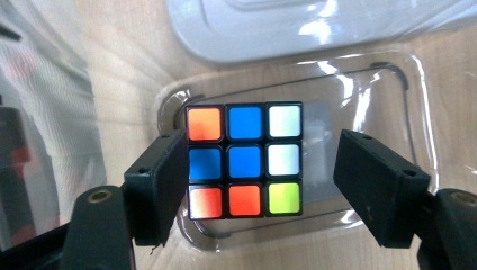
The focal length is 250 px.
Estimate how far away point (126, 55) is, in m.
0.173
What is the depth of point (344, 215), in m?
0.183
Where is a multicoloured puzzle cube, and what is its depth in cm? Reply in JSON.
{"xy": [244, 161], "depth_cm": 13.9}
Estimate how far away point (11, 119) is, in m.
0.176
